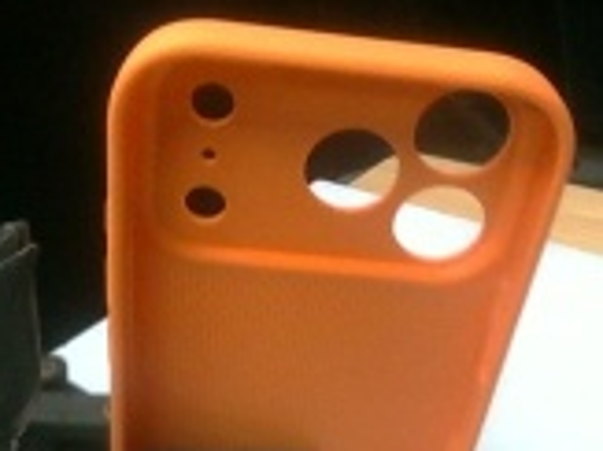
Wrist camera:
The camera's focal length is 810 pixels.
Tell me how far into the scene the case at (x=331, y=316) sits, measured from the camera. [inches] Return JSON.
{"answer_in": 6.1}
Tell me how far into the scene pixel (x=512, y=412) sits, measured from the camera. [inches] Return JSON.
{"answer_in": 15.7}
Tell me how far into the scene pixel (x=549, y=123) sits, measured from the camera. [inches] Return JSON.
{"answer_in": 5.2}
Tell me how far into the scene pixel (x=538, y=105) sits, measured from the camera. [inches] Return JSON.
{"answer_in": 5.1}
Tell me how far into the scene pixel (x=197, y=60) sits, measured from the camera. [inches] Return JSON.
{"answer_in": 5.0}
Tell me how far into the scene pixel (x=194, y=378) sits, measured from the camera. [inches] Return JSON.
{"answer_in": 6.4}
